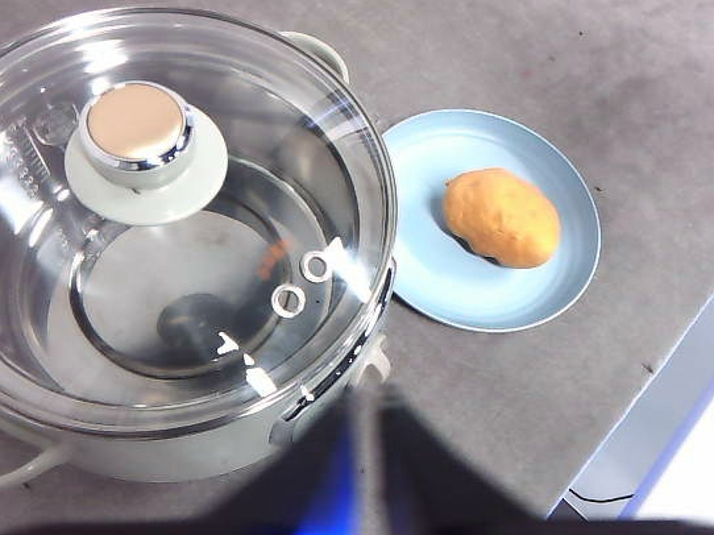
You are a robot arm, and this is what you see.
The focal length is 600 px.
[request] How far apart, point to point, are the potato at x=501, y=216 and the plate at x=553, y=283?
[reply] Looks like 77 mm.
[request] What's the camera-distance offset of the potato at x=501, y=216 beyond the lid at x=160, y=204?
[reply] My estimate is 166 mm.
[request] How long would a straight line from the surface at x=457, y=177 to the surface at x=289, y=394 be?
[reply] I'd say 249 mm.
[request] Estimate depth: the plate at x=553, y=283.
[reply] Its depth is about 469 mm.
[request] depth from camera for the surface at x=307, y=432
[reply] Roughly 105 mm from the viewpoint.
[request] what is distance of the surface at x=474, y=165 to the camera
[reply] Roughly 512 mm from the viewpoint.
